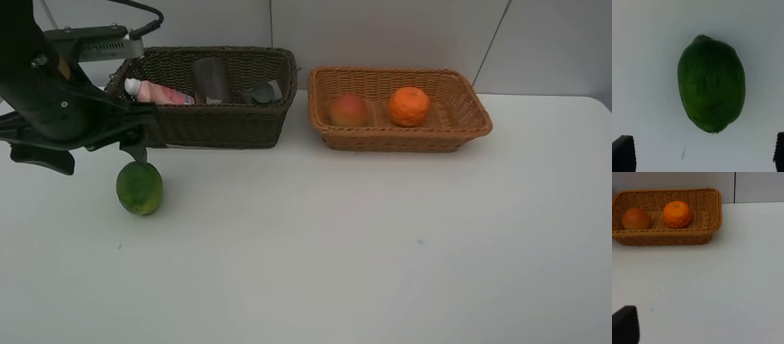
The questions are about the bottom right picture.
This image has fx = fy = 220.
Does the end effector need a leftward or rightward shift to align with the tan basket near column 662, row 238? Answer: Left.
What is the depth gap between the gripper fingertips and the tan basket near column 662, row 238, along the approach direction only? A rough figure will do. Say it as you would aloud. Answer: Forty centimetres.
